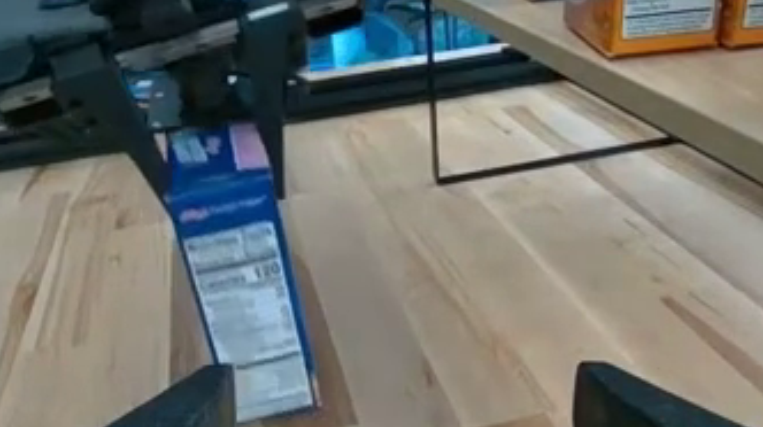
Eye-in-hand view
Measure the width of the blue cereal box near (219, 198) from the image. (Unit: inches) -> 1.6 in
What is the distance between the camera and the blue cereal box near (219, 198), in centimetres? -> 28.9 cm
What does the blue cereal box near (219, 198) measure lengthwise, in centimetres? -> 13.1 cm
